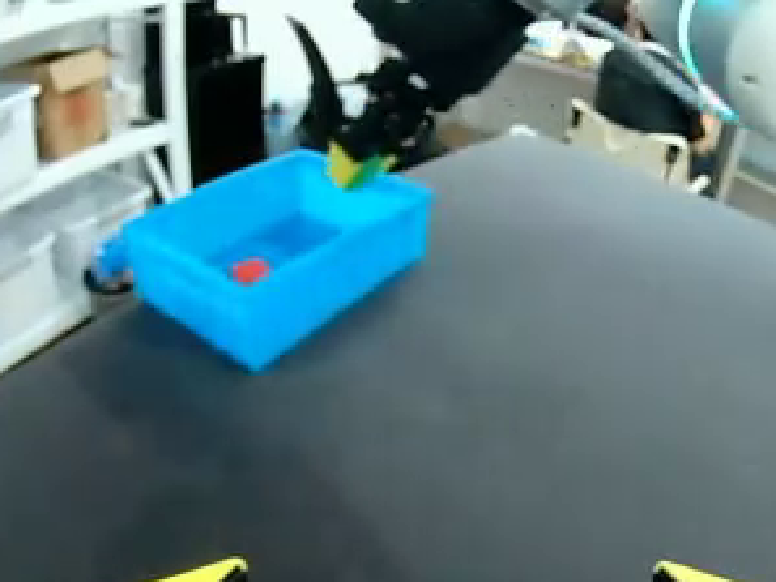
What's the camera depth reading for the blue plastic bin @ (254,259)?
429 mm
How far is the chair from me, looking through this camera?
1665 mm
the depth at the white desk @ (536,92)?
2994 mm
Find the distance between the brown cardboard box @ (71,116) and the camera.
1027 mm
